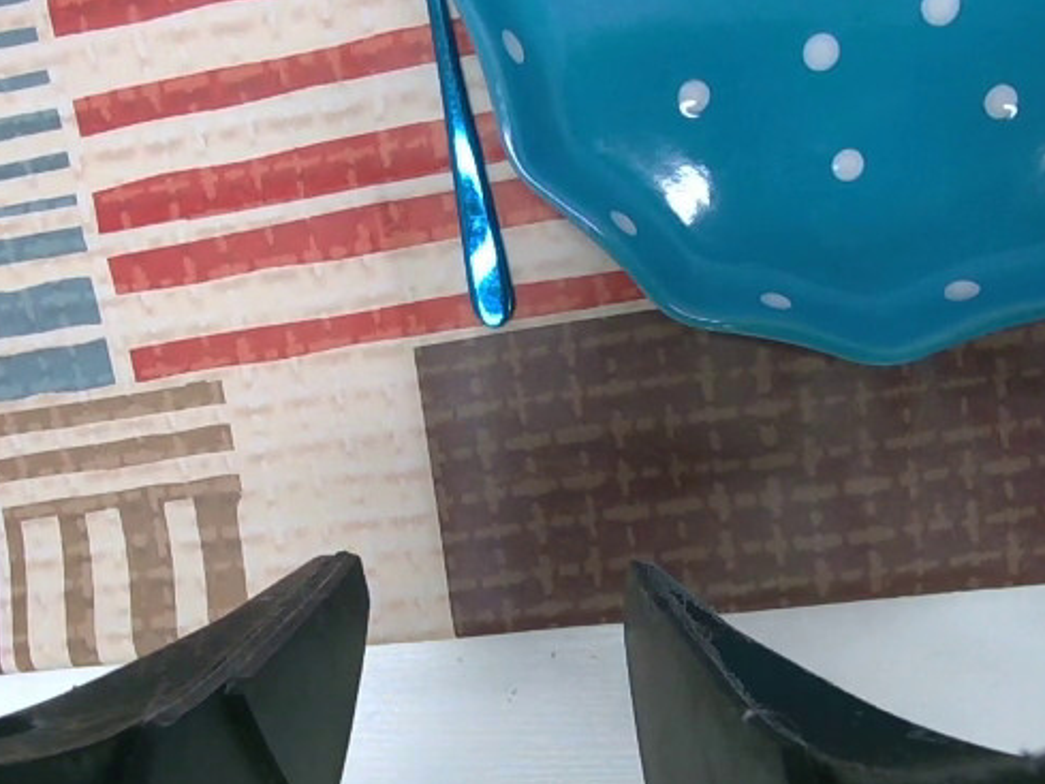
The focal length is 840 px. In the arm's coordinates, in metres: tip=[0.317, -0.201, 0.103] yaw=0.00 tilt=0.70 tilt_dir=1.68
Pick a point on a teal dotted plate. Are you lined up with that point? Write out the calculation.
Teal dotted plate: pixel (868, 161)
Spot straight below the gripper: (525, 477)
Offset right in the image ≈ 0.084 m
Offset up in the image ≈ 0.082 m
Image right, in the arm's axes = (cos(yaw), sin(yaw)) = (cos(0.00), sin(0.00)) = (1.000, 0.000)
Image up, in the arm's axes = (-sin(yaw), cos(yaw)) = (0.000, 1.000)
Move = offset right × image right + offset up × image up = 0.084 × (1.000, 0.000) + 0.082 × (0.000, 1.000) = (0.084, 0.082) m
Target = tip + move = (0.317, -0.201) + (0.084, 0.082) = (0.401, -0.119) m
Length of the move = √(0.084² + 0.082²) = 0.117 m
Lined up (within 0.02 m)? 0.117 ≥ 0.02, so no
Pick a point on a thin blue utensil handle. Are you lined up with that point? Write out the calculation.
Thin blue utensil handle: pixel (488, 270)
Spot straight below the gripper: (525, 477)
Offset right in the image ≈ -0.010 m
Offset up in the image ≈ 0.056 m
Image right, in the arm's axes = (cos(yaw), sin(yaw)) = (cos(0.00), sin(0.00)) = (1.000, 0.000)
Image up, in the arm's axes = (-sin(yaw), cos(yaw)) = (0.000, 1.000)
Move = offset right × image right + offset up × image up = -0.010 × (1.000, 0.000) + 0.056 × (0.000, 1.000) = (-0.010, 0.056) m
Target = tip + move = (0.317, -0.201) + (-0.010, 0.056) = (0.307, -0.145) m
Length of the move = √((-0.010)² + 0.056²) = 0.057 m
Lined up (within 0.02 m)? 0.057 ≥ 0.02, so no
